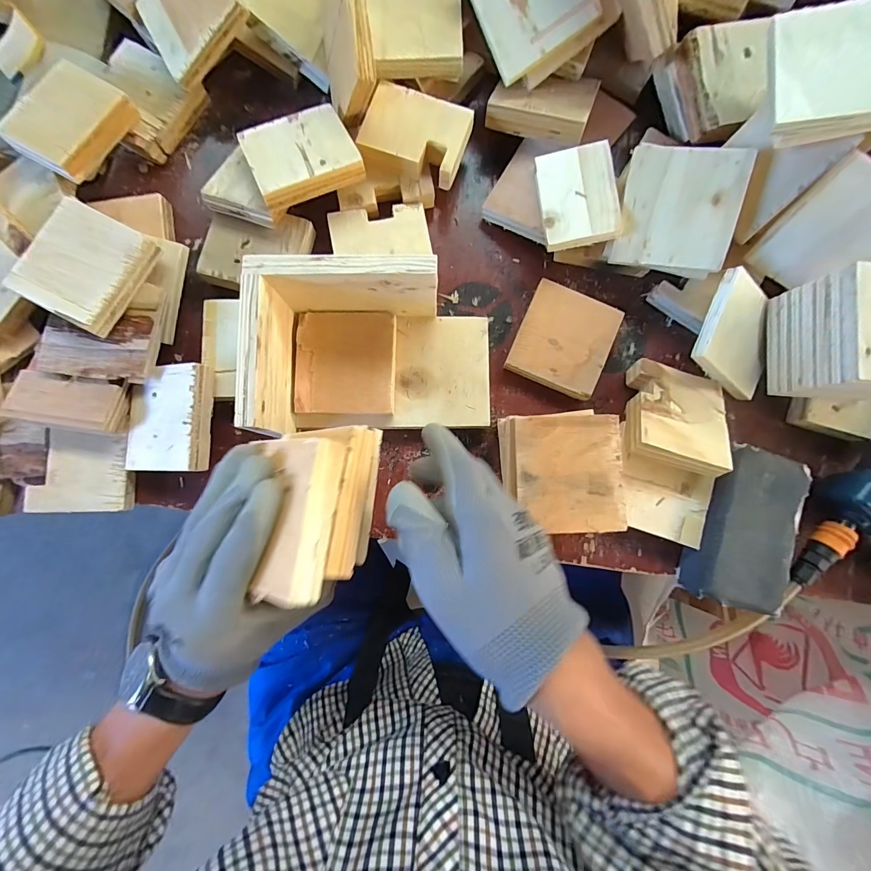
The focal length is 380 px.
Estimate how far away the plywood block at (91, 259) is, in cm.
32.2
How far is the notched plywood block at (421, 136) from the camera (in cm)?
35.5
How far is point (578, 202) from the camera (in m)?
0.341
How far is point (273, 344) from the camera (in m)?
0.275
